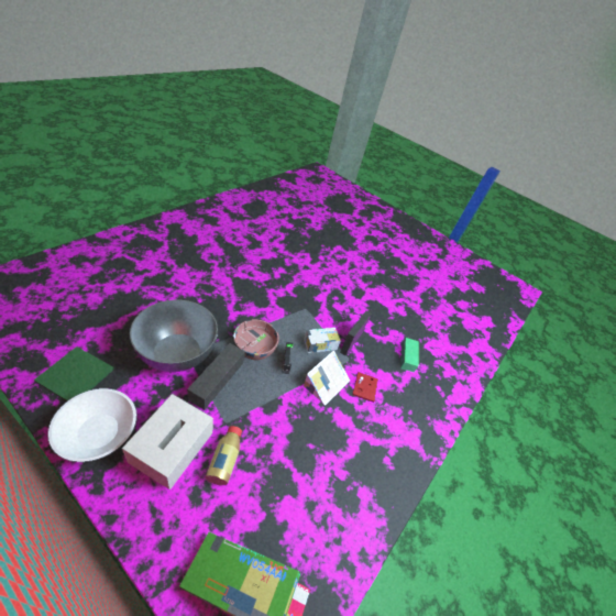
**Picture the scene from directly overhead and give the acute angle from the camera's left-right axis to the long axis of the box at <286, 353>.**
Approximately 88°

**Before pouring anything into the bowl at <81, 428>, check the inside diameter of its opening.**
Approximately 140 mm

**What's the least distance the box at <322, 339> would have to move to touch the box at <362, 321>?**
Approximately 11 mm

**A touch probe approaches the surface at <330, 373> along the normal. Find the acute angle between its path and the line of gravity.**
Approximately 38°

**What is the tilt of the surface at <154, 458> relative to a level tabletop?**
Approximately 0°

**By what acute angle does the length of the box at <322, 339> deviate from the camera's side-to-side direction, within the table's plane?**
Approximately 16°

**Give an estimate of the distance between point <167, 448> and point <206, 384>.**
Approximately 160 mm

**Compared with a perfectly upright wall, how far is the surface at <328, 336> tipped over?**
Approximately 88°

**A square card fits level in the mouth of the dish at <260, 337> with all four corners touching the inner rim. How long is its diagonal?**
Approximately 110 mm

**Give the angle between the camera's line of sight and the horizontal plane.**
Approximately 45°

